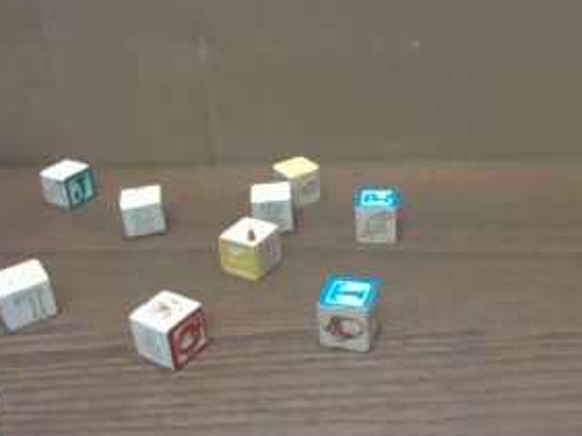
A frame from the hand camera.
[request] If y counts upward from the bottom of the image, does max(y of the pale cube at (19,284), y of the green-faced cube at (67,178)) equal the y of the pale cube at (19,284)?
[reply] no
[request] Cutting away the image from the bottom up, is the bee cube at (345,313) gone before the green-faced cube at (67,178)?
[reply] yes
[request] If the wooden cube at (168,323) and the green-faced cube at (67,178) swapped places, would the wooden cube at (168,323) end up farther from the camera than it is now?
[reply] yes
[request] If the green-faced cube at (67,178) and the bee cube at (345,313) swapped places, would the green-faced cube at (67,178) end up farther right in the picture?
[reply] yes
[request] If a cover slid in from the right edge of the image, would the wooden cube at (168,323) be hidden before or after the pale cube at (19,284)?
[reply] before
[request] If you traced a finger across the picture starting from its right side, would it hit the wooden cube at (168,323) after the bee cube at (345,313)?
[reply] yes
